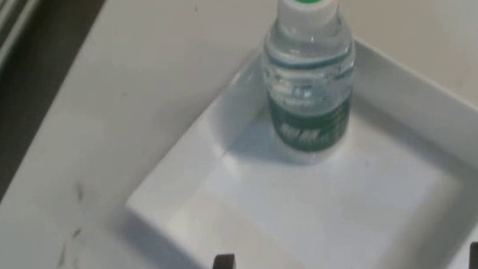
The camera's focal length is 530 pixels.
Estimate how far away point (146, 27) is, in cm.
49.9
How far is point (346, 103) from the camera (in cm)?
37.1
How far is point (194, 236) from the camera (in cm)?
42.0
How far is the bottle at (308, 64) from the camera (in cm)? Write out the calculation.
Real size ≈ 5.7 cm
Edges: (262, 64), (353, 64)
Size in the image = 353 - 262 = 91 px
Depth = focal length * real size / size in the image = 530 * 5.7 / 91 = 33.2 cm
